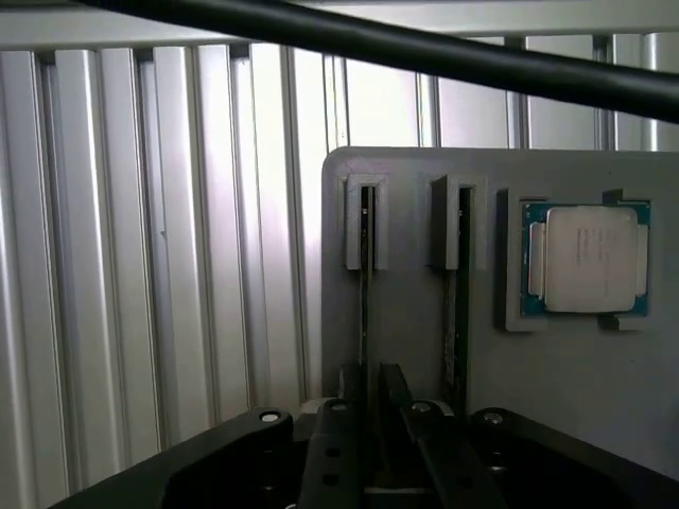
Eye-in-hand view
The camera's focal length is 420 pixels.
grip width for the processor chip:
0.051 m
